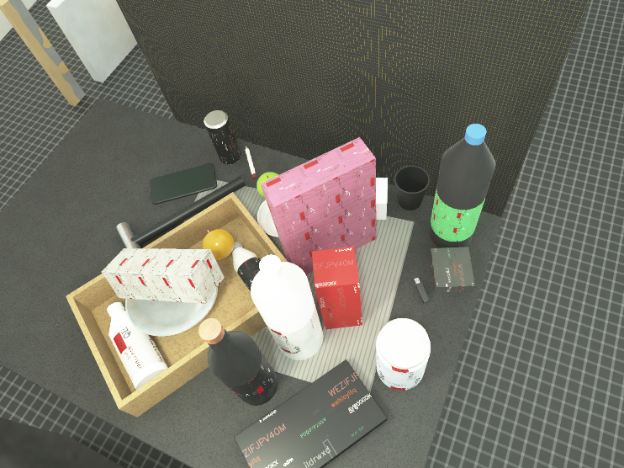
Query: what is distance of point <557, 160> to the camera
(Unit: mm) No need to be exact. Digits only.
Result: 2049
Query: Depth comparison between the box seen at <337, 287> and point <261, 253>: which is farther?
Result: point <261, 253>
Query: Which object has the greater depth, the jar seen at <402, 353> or point <282, 402>?
Result: point <282, 402>
Query: How far into the scene is the bottle seen at <239, 363>, counting from the camera, in mm? No need to be exact. Digits only.
Result: 717
Query: Assess if point <582, 134> is at a larger distance from the camera than point <118, 305>.
Result: yep
